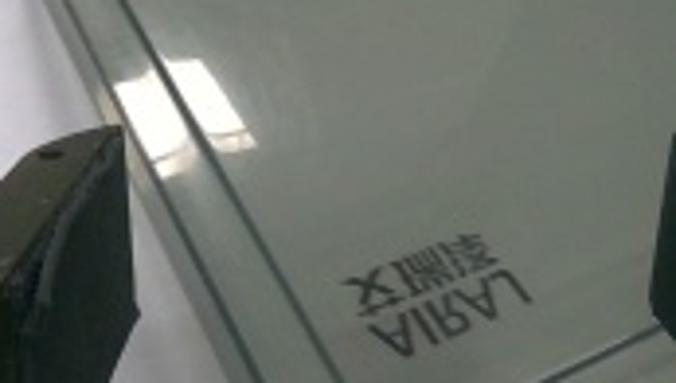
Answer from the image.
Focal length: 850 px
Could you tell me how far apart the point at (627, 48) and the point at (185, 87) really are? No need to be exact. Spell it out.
ten centimetres

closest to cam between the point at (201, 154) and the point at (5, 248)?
the point at (5, 248)

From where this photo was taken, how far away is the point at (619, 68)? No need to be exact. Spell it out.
nineteen centimetres

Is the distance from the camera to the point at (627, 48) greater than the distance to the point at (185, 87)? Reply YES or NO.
YES

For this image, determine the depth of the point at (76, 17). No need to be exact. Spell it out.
sixteen centimetres

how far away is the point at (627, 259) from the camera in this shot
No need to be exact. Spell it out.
sixteen centimetres

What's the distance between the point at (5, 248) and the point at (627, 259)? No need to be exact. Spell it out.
twelve centimetres

